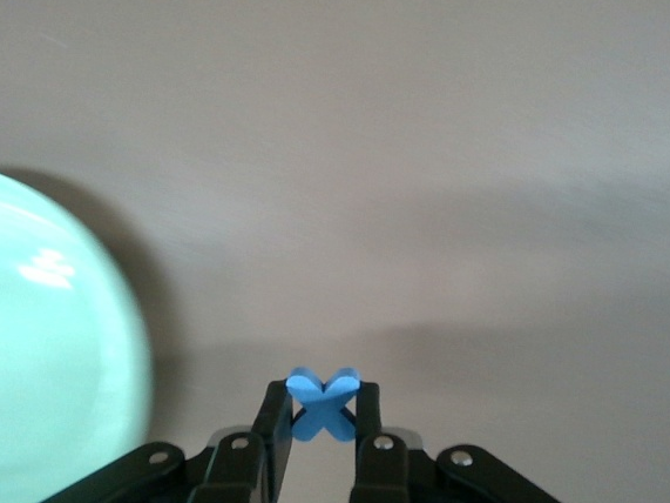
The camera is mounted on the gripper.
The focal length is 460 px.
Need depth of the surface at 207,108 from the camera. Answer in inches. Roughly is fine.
Maybe 9 in.
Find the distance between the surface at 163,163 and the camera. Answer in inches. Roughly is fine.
Looks like 9 in.
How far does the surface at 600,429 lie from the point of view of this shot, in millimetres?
That's 226 mm.
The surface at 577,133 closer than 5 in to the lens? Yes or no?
no
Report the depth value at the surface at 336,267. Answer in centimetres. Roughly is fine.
23 cm.
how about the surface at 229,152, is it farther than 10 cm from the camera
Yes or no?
yes
